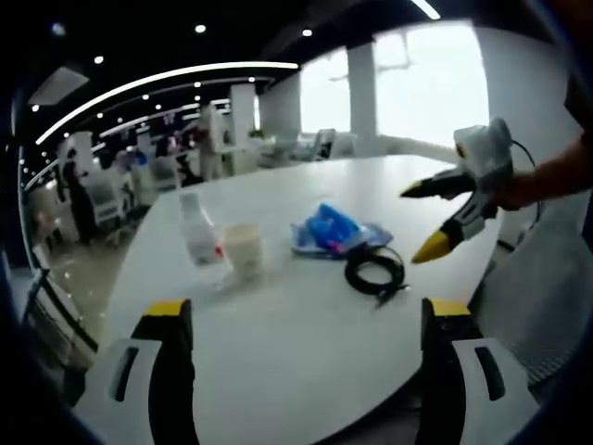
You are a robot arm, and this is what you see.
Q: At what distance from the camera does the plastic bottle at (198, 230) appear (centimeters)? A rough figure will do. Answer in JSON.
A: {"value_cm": 26}
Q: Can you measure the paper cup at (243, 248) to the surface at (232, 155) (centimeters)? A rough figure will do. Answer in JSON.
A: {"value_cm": 303}
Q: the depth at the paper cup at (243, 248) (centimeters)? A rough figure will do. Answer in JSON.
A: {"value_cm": 30}
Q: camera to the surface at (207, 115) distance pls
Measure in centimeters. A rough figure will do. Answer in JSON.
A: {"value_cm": 216}
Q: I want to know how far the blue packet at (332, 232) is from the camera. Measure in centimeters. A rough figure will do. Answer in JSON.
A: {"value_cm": 41}
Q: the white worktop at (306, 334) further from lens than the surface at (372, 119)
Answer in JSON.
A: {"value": false}
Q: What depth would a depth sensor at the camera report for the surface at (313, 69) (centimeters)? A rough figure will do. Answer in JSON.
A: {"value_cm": 351}
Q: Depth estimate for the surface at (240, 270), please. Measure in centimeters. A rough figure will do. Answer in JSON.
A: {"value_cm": 32}
